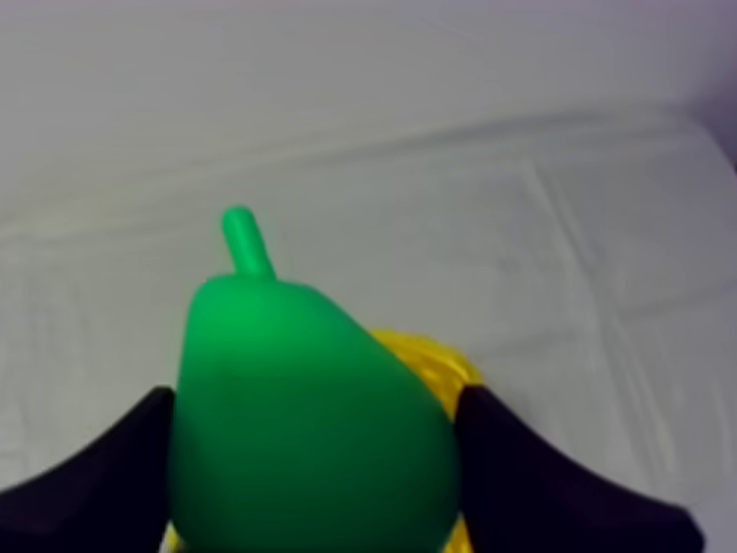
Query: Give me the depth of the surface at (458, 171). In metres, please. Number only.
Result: 0.499
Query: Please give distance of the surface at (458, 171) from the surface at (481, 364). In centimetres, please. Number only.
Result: 17.7
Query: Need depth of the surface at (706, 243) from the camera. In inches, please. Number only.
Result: 19.2
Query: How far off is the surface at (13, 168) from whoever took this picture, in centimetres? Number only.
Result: 41.0
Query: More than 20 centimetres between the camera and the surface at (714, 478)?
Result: Yes.
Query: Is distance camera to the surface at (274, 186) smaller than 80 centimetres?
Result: Yes.
